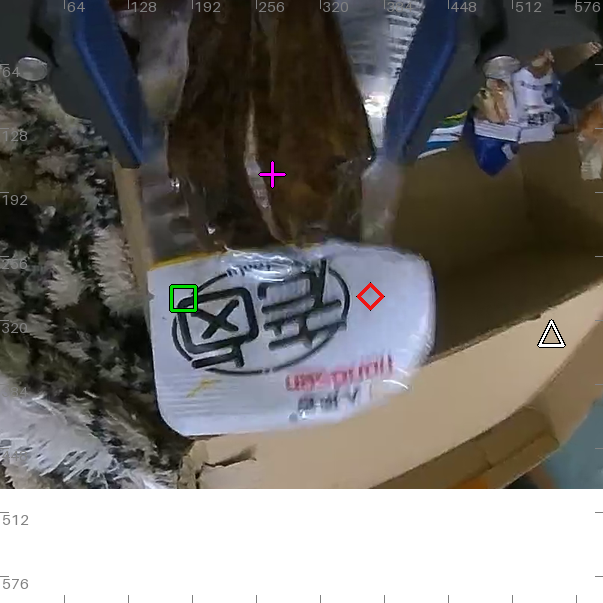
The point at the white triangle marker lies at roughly 9 inches from the camera.
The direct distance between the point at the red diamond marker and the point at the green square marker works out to 2 inches.
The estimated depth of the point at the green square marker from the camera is 4 inches.
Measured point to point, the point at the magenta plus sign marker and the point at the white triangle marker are 8 inches apart.
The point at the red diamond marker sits 4 inches from the camera.
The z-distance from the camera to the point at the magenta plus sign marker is 4 inches.
